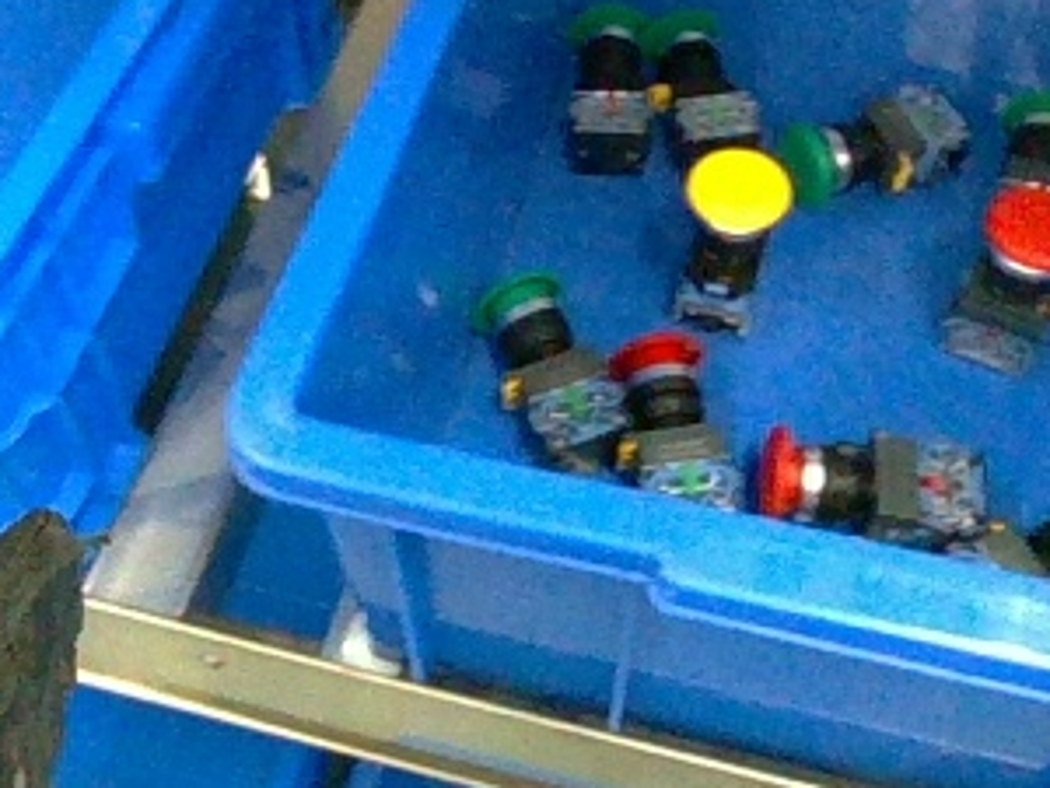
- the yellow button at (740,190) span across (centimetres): 3.9
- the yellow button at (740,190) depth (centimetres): 52.6
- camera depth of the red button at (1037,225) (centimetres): 51.4
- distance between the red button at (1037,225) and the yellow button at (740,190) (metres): 0.110
